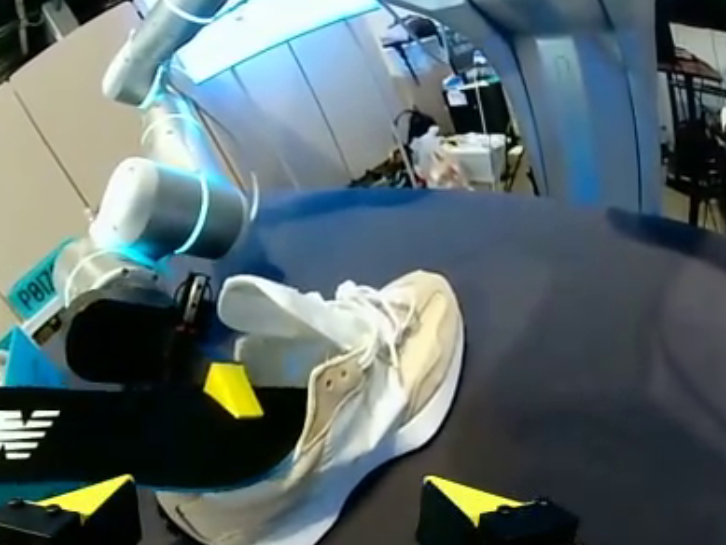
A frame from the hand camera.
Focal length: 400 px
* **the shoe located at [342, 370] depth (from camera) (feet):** 0.7
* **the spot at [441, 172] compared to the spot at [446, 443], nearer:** spot at [446, 443]
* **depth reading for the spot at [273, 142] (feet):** 7.7
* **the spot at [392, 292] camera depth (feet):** 1.0
